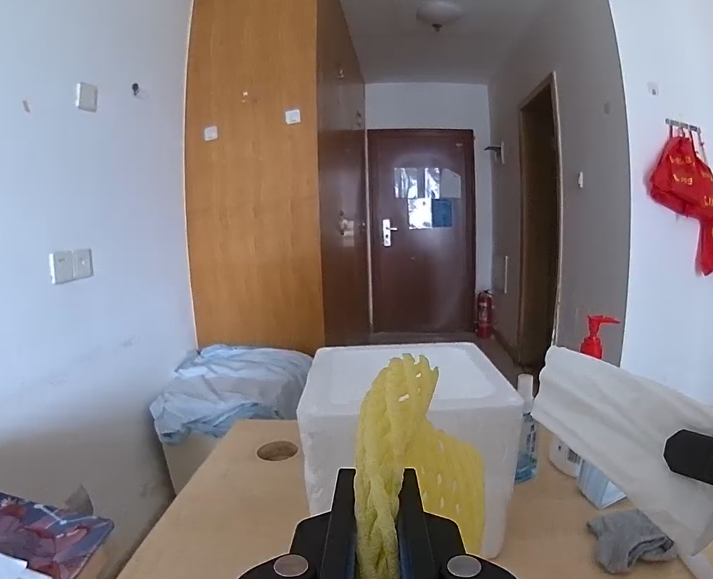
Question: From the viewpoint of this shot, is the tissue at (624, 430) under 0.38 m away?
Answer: yep

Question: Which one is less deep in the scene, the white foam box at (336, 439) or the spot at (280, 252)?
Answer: white foam box at (336, 439)

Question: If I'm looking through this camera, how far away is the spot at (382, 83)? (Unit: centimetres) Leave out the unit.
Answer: 401.2

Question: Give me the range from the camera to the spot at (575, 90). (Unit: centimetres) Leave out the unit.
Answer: 192.5

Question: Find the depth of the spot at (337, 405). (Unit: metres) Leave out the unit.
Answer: 0.313

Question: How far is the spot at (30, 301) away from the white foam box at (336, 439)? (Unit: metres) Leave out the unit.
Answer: 1.003

